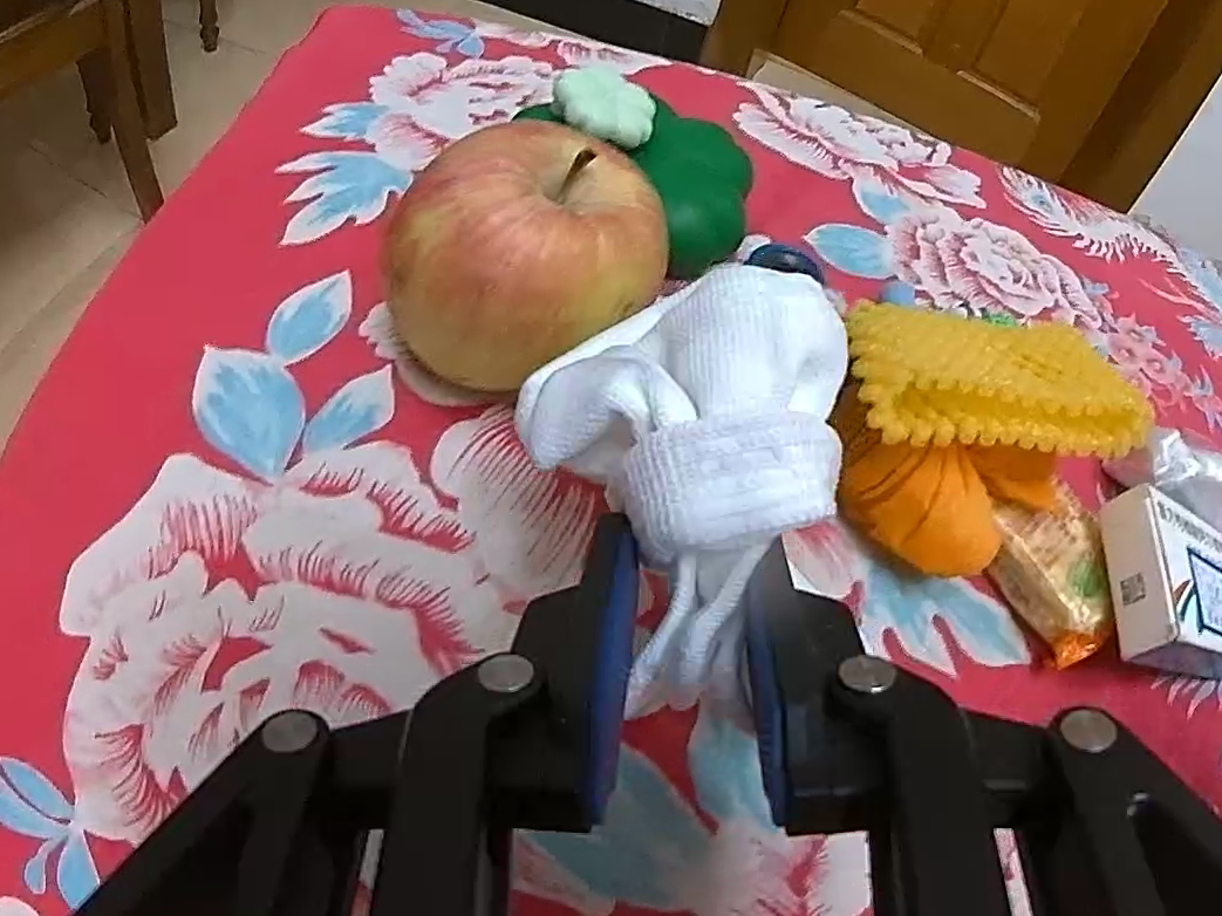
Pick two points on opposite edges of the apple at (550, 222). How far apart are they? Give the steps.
True size ≈ 7.3 cm
Endpoints: (394, 323), (636, 167)
Size in pixels = √((636 − 394)² + (323 − 167)²) = 288 px
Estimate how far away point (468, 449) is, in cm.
18.3
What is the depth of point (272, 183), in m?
0.227
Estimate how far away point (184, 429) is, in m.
0.160
